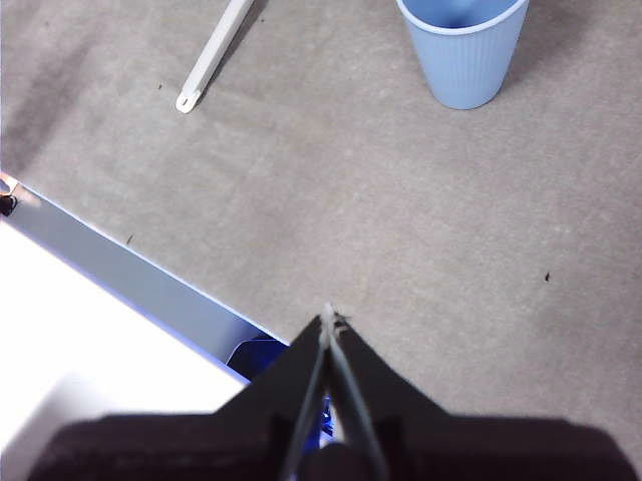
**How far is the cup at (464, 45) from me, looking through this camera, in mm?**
Approx. 285 mm

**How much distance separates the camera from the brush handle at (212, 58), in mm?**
Approx. 445 mm

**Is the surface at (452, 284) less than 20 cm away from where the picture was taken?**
No

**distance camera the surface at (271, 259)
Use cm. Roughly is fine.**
Approx. 38 cm

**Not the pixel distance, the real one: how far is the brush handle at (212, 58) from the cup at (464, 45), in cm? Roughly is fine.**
Approx. 26 cm

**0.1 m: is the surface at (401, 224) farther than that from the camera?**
Yes

